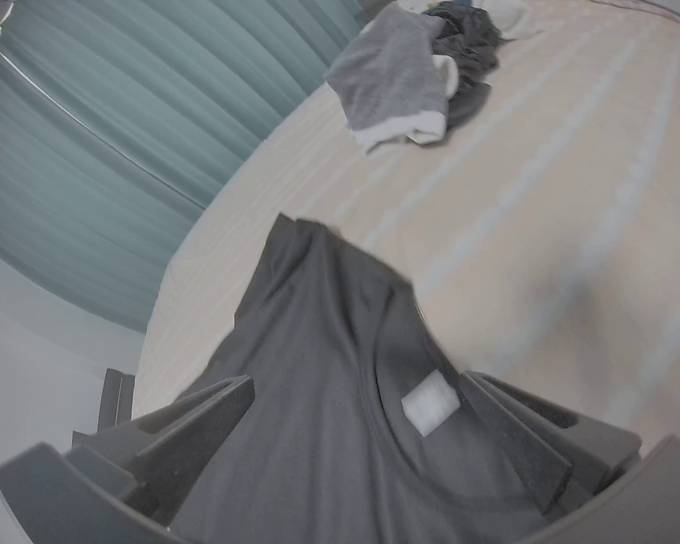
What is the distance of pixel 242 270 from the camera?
39.2 centimetres

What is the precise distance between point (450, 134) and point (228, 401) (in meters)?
0.300

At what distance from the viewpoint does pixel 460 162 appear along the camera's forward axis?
0.630 ft

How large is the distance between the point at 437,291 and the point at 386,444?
0.373ft

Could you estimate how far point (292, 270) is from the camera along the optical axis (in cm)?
25.0

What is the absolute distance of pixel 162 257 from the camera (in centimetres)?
152.4

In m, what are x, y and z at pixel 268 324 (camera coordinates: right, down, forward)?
(-0.081, 0.059, 0.248)

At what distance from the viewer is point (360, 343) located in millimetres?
171

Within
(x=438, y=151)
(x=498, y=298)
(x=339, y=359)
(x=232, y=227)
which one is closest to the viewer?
(x=498, y=298)

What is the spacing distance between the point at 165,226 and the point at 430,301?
1832 mm

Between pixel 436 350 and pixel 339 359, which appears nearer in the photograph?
pixel 436 350

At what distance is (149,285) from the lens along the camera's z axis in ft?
5.364

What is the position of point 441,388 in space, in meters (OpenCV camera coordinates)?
(0.063, 0.073, 0.125)

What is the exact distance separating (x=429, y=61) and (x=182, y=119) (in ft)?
4.825

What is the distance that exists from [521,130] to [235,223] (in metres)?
0.609

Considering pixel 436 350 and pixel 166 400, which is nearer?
pixel 436 350

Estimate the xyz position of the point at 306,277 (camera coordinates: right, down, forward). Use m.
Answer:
(-0.035, 0.005, 0.236)

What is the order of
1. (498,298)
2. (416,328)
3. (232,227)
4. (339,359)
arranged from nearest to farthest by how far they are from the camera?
(498,298)
(416,328)
(339,359)
(232,227)

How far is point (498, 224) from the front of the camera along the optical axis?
0.479 feet

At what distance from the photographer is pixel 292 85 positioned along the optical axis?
3.567ft

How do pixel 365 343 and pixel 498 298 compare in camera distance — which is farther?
pixel 365 343

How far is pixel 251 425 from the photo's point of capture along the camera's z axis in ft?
0.679

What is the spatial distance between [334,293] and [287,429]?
0.133 m
